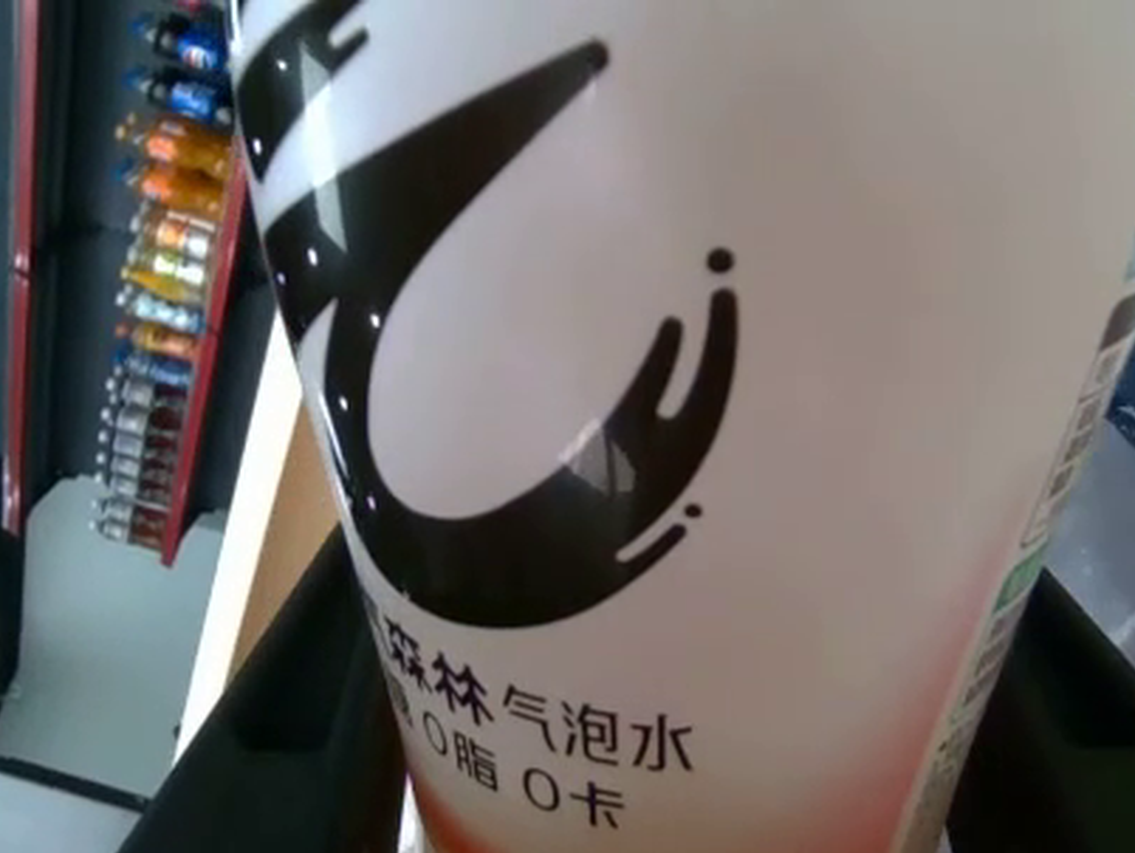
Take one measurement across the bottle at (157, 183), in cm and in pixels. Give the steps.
Actual size ≈ 22.5 cm
Edges: (120, 173), (221, 201)
Apparent size = √((221 − 120)² + (201 − 173)²) = 105 px
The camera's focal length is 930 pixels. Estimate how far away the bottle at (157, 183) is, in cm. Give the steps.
Depth = focal length × actual size ÷ apparent size = 930 × 22.5 ÷ 105 = 199.3 cm
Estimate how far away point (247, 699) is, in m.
0.083
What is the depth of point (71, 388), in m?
2.238
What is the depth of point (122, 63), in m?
1.874
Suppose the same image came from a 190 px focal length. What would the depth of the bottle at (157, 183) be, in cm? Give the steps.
Depth = focal length × actual size ÷ apparent size = 190 × 22.5 ÷ 105 = 40.7 cm
